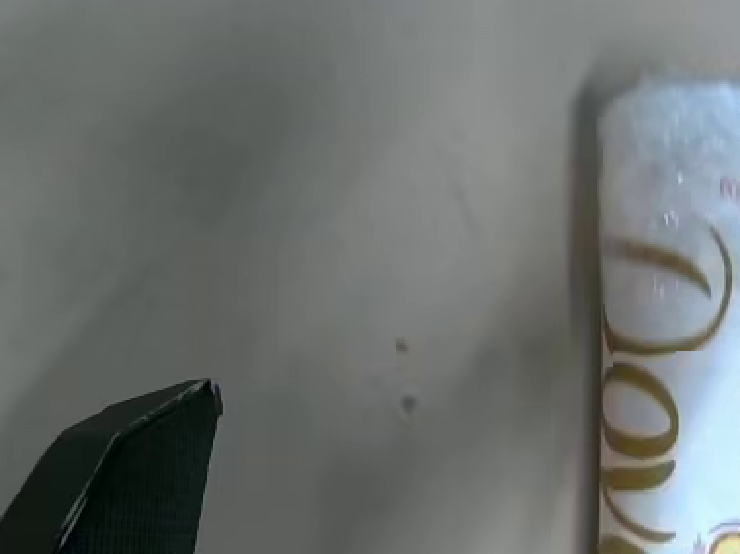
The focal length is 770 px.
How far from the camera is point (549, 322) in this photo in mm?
153

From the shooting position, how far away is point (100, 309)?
0.403 ft

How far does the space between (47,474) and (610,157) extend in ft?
0.429

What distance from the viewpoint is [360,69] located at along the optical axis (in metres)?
0.156

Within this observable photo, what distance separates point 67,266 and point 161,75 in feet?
0.127

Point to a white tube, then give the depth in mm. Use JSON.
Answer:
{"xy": [688, 514], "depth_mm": 135}

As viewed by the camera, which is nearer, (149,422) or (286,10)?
(149,422)

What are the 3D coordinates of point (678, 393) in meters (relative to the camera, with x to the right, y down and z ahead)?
(0.059, 0.022, 0.141)

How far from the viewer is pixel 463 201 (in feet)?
0.509

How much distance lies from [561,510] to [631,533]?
14 mm

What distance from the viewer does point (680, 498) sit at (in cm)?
13.7

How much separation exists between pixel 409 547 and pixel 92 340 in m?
0.063

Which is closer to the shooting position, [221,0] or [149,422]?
[149,422]

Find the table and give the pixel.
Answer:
[192, 104]

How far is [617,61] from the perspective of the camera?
181 millimetres

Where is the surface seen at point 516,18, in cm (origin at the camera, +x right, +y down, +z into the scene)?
(3.3, -5.8, 17.4)

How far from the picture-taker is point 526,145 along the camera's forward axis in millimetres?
164

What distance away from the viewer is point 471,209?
0.509 ft
